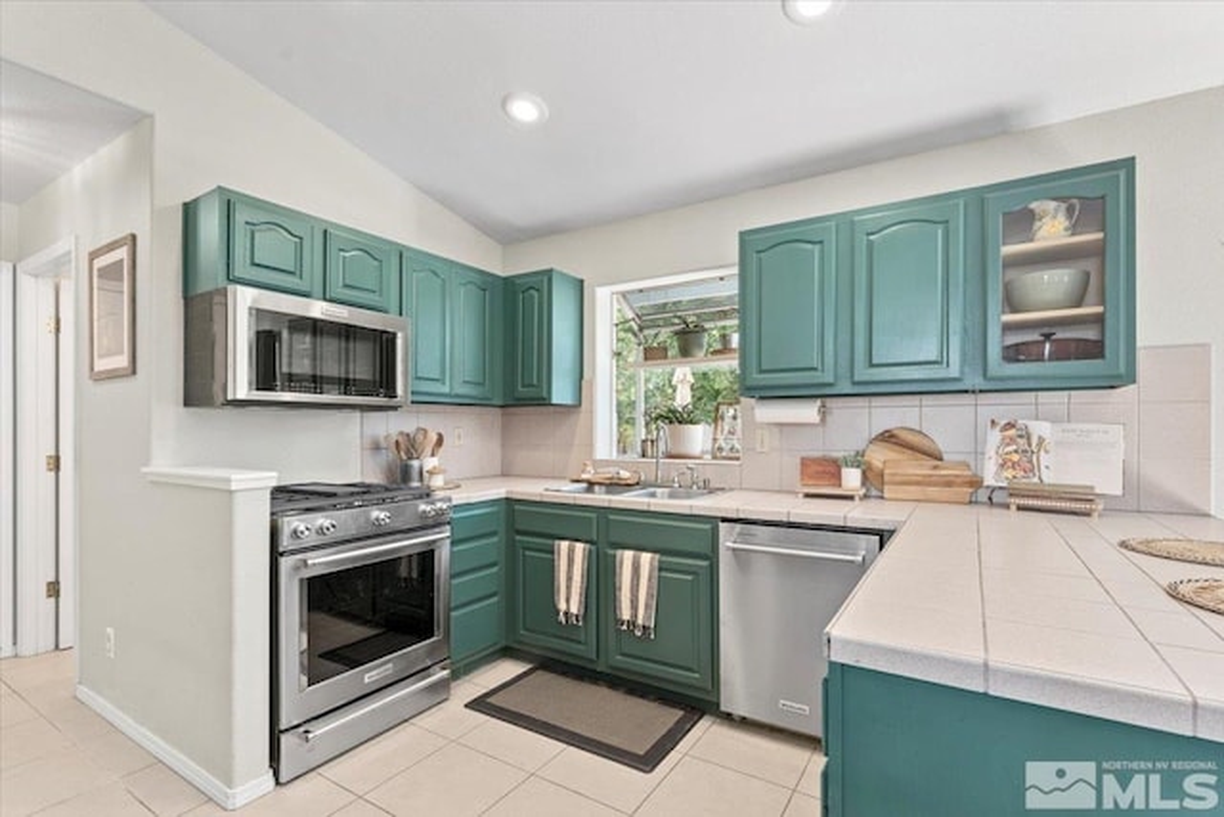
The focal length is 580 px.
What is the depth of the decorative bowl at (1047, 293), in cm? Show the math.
Edges: (1005, 292), (1089, 284)
Actual span ~ 31.2 cm
Span in pixels = sqrt((1089 - 1005)**2 + (292 - 284)**2) = 84 px
Distance from the camera = focal length * actual span / span in pixels = 580 * 31.2 / 84 = 215.4 cm
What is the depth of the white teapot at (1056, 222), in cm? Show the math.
Edges: (1027, 208), (1079, 208)
Actual span ~ 19.3 cm
Span in pixels = 1079 - 1027 = 52 px
Distance from the camera = focal length * actual span / span in pixels = 580 * 19.3 / 52 = 215.3 cm
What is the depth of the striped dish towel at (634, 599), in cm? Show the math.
Edges: (636, 550), (636, 636)
Actual span ~ 38.4 cm
Span in pixels = 636 - 550 = 86 px
Distance from the camera = focal length * actual span / span in pixels = 580 * 38.4 / 86 = 259.0 cm
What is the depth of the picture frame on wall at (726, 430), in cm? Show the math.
Edges: (726, 402), (726, 459)
Actual span ~ 32.0 cm
Span in pixels = 459 - 402 = 57 px
Distance from the camera = focal length * actual span / span in pixels = 580 * 32.0 / 57 = 325.6 cm
